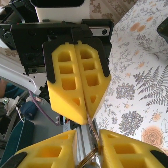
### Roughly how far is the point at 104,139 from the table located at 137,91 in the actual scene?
28.6 cm

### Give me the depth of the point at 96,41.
12.1 cm

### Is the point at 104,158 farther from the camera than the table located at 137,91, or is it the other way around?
the table located at 137,91

